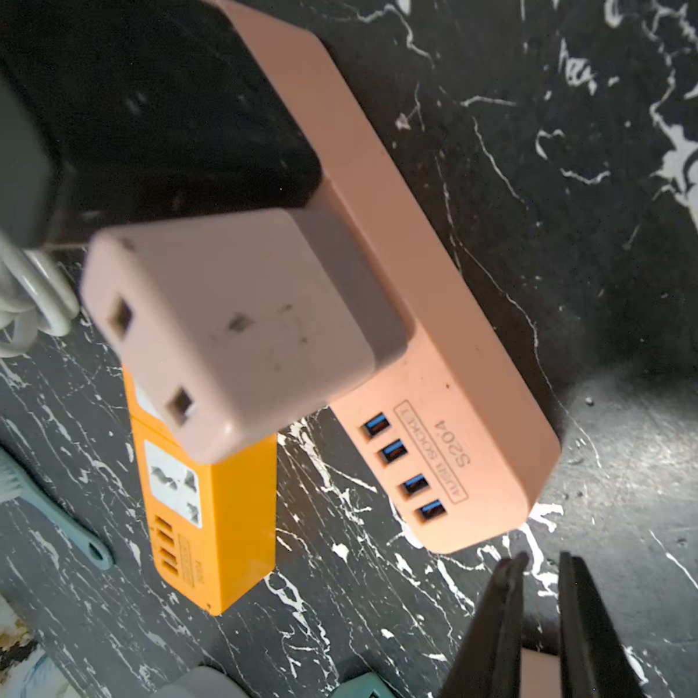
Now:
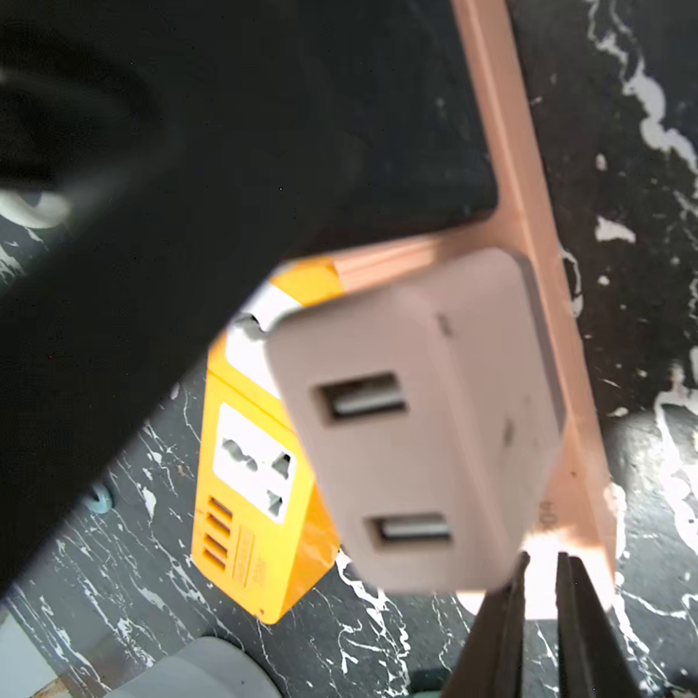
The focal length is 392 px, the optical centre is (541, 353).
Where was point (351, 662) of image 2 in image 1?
[296, 666]
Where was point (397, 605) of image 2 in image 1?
[310, 604]
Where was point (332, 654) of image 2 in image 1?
[282, 661]
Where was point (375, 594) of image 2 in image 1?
[294, 598]
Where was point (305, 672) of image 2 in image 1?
[270, 684]
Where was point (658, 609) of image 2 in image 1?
[467, 566]
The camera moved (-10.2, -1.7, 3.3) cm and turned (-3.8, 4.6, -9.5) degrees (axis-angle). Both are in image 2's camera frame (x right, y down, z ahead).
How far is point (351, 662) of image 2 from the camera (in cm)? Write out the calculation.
Same point in image 1: (296, 666)
Lens distortion: small, but non-square pixels can throw off triangulation
Depth by eye: about 21.7 cm
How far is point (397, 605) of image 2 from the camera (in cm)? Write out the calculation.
Same point in image 1: (310, 604)
Lens distortion: small, but non-square pixels can throw off triangulation
Depth by eye: about 18.7 cm
